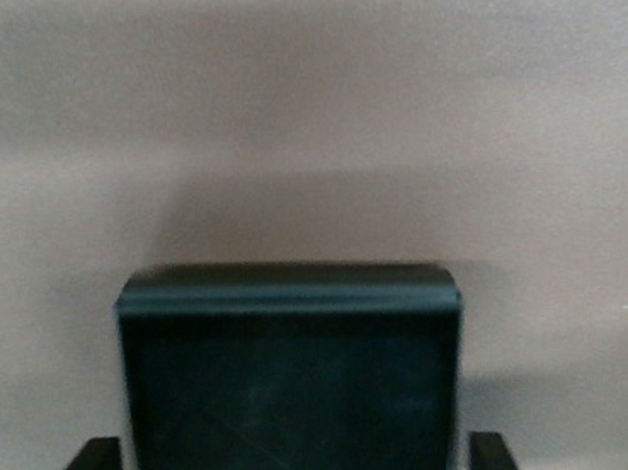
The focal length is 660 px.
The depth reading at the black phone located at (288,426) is 5.5 inches.
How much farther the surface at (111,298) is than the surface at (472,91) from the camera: 0.8 inches.
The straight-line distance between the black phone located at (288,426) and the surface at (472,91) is 3.1 inches.
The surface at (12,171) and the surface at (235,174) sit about 1.9 inches from each other.
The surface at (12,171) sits 5.6 inches from the camera.
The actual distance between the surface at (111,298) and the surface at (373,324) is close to 2.4 inches.
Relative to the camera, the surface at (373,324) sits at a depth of 5.2 inches.
